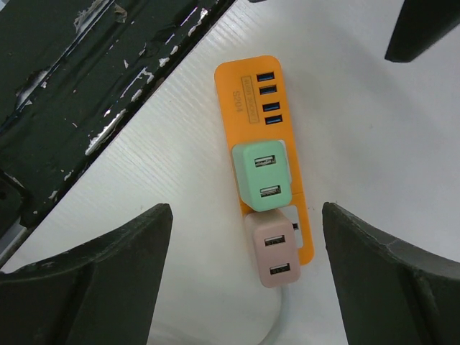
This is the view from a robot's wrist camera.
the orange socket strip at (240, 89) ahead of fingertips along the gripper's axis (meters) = 0.10
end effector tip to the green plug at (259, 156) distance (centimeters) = 4
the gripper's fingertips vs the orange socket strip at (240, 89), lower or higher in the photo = lower
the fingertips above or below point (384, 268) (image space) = above
